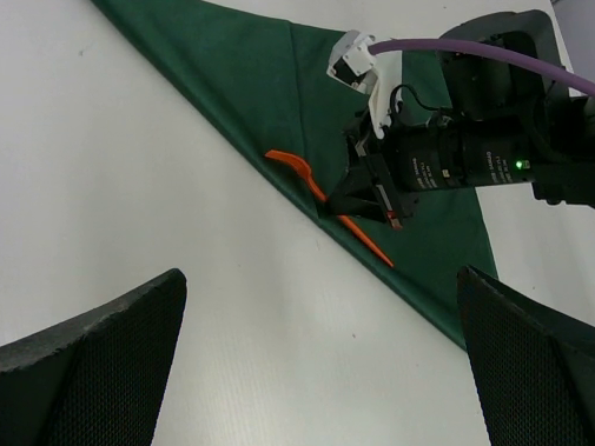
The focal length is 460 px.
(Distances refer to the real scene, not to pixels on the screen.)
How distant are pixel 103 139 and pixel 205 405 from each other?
0.777 ft

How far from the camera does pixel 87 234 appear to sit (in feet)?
1.224

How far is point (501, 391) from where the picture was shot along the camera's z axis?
109 mm

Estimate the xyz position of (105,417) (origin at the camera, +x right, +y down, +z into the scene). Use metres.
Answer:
(-0.040, 0.040, 0.098)

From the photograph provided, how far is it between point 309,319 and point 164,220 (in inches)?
6.33

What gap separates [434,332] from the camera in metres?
0.504

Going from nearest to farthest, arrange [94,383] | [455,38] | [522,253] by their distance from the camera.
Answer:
[94,383] → [455,38] → [522,253]

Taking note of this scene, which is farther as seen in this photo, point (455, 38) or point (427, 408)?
point (427, 408)

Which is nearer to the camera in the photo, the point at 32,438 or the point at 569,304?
the point at 32,438

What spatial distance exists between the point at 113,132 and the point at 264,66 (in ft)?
0.558

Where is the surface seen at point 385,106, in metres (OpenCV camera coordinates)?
(0.070, -0.092, 0.360)

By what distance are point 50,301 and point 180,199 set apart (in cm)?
12.9

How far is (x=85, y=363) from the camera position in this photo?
9.0 centimetres

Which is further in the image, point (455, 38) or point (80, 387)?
point (455, 38)

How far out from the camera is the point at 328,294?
45.6 centimetres

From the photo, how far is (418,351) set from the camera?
1.604ft

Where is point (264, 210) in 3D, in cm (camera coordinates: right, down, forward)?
(-3.1, -1.3, 44.7)

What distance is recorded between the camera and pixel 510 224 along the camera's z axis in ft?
1.982

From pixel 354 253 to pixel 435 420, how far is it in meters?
0.195

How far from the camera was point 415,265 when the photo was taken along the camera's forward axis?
0.508m

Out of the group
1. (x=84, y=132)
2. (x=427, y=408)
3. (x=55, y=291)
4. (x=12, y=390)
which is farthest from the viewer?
(x=427, y=408)

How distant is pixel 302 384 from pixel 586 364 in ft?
1.225

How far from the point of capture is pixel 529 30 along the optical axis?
0.906 feet
